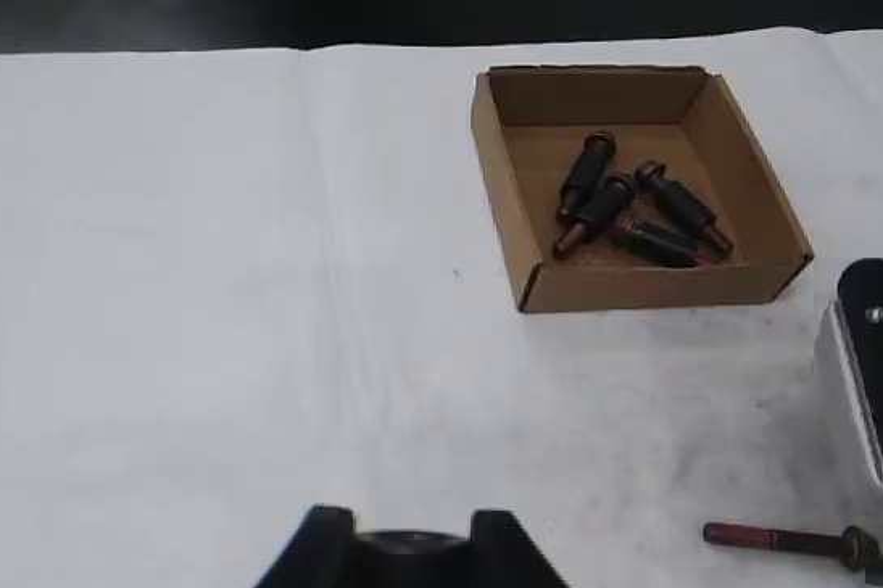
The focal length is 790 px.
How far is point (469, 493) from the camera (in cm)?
36.6
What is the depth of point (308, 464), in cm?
36.5
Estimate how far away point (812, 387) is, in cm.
42.1
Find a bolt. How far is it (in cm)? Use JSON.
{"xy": [780, 540], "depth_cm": 35.8}
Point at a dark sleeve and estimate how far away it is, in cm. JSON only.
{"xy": [410, 564], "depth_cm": 10.5}
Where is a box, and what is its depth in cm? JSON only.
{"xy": [530, 179], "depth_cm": 48.6}
